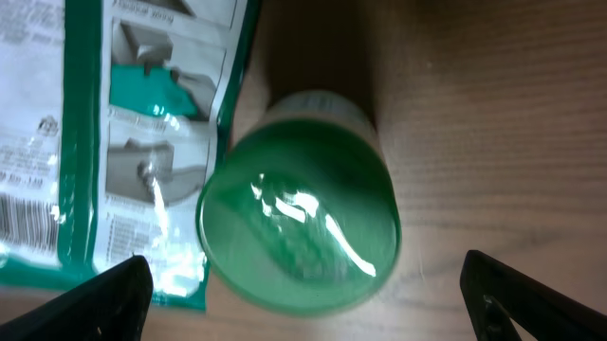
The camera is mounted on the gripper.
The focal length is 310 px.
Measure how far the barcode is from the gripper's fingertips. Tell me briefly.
About 165 mm straight-line.

